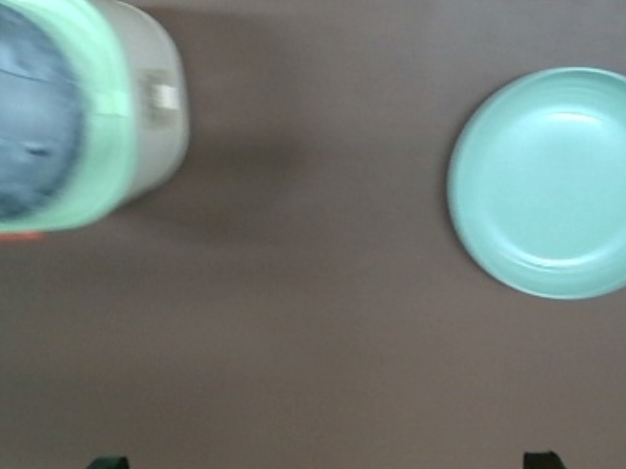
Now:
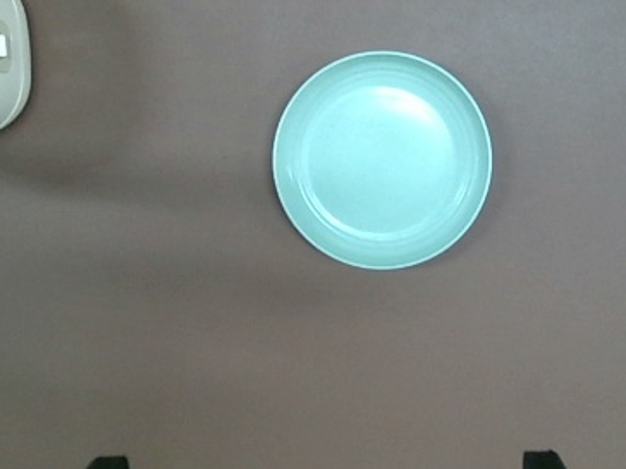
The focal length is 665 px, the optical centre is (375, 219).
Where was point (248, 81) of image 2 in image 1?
[415, 109]
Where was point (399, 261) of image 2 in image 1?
[587, 288]
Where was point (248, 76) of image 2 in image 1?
[415, 103]
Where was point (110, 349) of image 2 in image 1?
[279, 398]
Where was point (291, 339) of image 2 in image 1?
[470, 376]
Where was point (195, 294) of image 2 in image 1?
[366, 336]
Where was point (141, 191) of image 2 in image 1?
[305, 233]
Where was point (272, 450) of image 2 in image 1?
out of view
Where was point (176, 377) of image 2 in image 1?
[349, 421]
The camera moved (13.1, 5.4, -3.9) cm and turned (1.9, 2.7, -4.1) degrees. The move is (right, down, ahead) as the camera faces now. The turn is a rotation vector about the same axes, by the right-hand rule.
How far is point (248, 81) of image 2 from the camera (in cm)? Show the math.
Same point in image 1: (415, 109)
Lens distortion: small
Corrected for the turn = (415, 109) rotated by (-1.9, -2.7, 4.1) degrees = (390, 134)
Shift in x = 390 - 248 = 142 px
Pixels from centre = 390 - 375 = 15 px
Depth = (focal length * move right - pixels from centre * move ahead) / shift = (665 * 13.1 - 15 * (-3.9)) / 142 = (8711.5 - (-58.5)) / 142 = 8770 / 142 = 61.8 cm
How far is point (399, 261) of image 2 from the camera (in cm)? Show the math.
Same point in image 1: (587, 288)
Lens distortion: small
Corrected for the turn = (587, 288) rotated by (-1.9, -2.7, 4.1) degrees = (548, 323)
Shift in x = 548 - 399 = 149 px
Pixels from centre = 548 - 375 = 173 px
Depth = (focal length * move right - pixels from centre * move ahead) / shift = (665 * 13.1 - 173 * (-3.9)) / 149 = (8711.5 - (-674.7)) / 149 = 9386.2 / 149 = 63.0 cm
